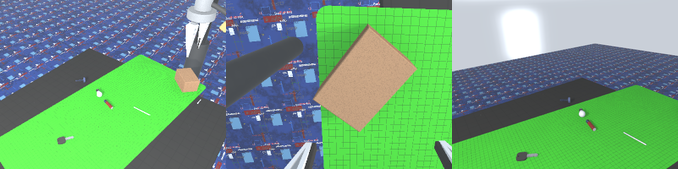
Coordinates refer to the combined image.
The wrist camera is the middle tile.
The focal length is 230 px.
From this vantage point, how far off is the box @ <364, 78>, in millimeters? 213 mm
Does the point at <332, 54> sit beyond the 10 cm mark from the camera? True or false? true
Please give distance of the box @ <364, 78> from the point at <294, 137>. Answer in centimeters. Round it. 116 cm
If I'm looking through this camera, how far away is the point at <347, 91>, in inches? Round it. 9 in
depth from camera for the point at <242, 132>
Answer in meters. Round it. 1.33 m
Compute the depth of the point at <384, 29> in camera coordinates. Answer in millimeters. 245 mm
